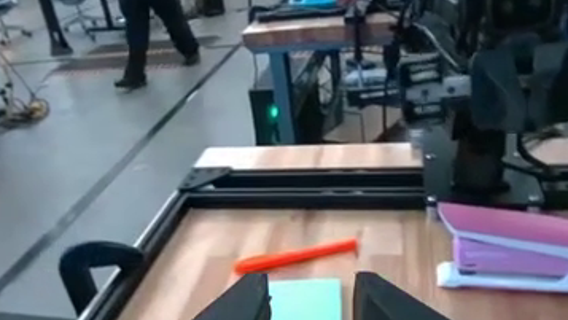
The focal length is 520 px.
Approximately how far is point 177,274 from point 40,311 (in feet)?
5.257

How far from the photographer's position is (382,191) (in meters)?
0.629

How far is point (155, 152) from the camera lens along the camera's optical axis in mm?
3064

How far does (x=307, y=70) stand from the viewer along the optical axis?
216.1 centimetres

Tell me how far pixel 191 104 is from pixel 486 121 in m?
3.410

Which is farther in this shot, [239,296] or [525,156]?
[525,156]

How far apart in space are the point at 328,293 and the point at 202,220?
22.1cm

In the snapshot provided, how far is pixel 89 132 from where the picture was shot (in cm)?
347.5

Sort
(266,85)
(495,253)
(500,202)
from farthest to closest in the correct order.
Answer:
(266,85) → (500,202) → (495,253)

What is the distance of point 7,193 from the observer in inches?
111.50

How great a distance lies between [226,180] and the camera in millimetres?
704

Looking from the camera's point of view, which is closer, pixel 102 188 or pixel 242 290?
pixel 242 290

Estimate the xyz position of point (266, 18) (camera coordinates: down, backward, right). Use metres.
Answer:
(-0.463, -1.749, -0.059)

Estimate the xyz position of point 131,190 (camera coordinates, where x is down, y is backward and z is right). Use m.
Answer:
(0.160, -2.663, -0.796)

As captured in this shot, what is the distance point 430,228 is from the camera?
575mm

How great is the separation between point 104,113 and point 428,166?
351.0 centimetres

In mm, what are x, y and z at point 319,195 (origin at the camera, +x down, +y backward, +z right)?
(44, -640, 43)

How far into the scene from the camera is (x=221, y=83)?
4057 mm

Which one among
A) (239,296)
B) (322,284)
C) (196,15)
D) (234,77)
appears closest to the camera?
(239,296)

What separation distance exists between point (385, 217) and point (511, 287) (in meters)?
0.174

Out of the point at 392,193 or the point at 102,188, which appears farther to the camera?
the point at 102,188

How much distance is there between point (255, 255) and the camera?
22.35 inches

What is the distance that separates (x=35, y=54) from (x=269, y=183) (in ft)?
17.718
